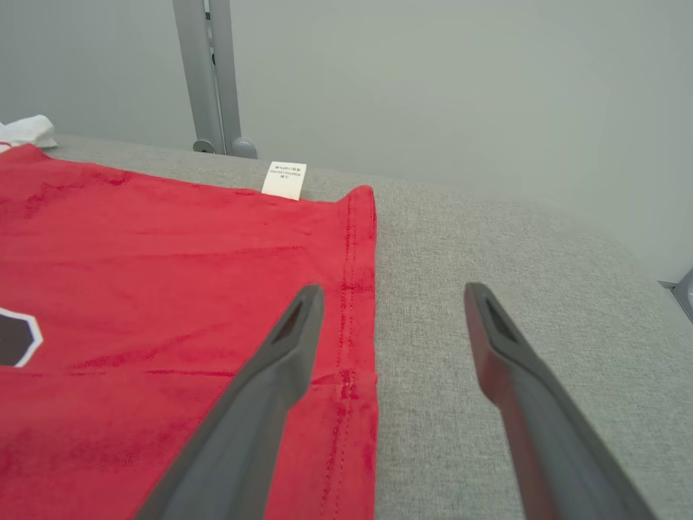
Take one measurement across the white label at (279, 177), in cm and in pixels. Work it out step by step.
Physical span ≈ 2.7 cm
Edge pixels: (266, 175), (303, 182)
Span in pixels = √((303 − 266)² + (182 − 175)²) = 38 px
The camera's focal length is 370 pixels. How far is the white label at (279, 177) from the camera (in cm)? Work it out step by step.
Distance from the camera = focal length × physical span / span in pixels = 370 × 2.7 / 38 = 26.3 cm
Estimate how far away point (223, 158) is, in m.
0.332
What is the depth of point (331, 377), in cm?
16.1
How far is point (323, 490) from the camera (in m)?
0.128
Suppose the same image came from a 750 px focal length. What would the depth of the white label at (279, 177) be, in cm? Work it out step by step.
Distance from the camera = focal length × physical span / span in pixels = 750 × 2.7 / 38 = 53.3 cm
